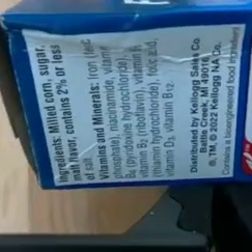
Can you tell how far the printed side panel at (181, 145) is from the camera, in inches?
Around 2.8 in.
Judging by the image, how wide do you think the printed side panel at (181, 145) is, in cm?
My estimate is 3.9 cm.
